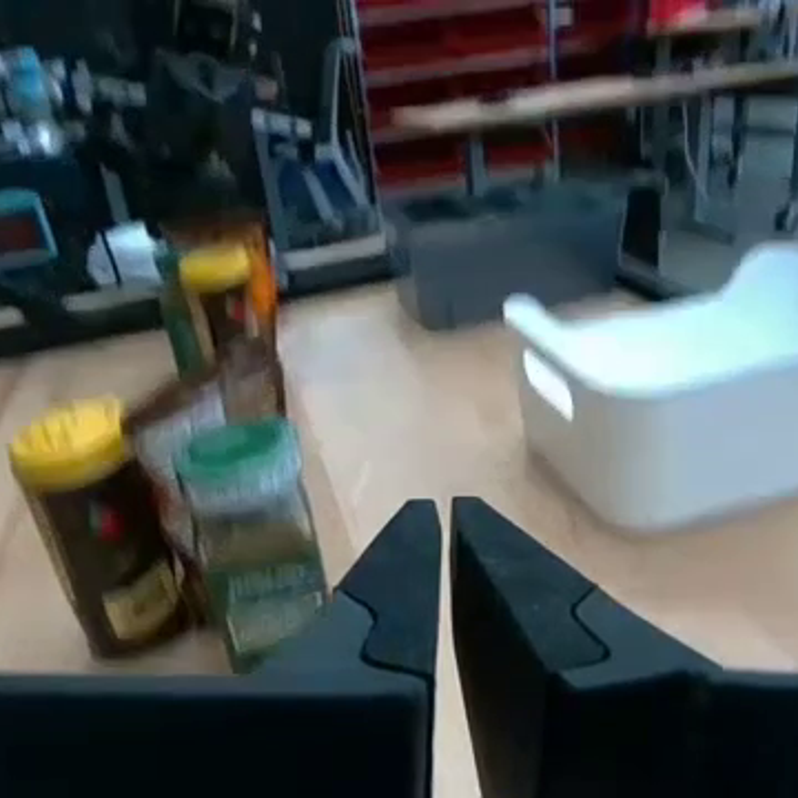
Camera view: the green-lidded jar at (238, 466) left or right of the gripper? Left.
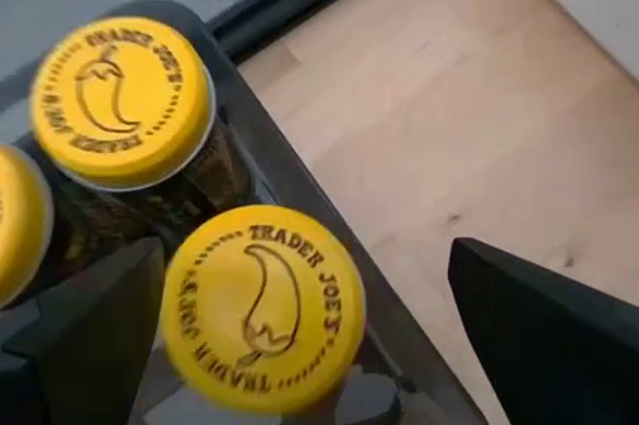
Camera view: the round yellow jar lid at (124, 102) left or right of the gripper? Left.
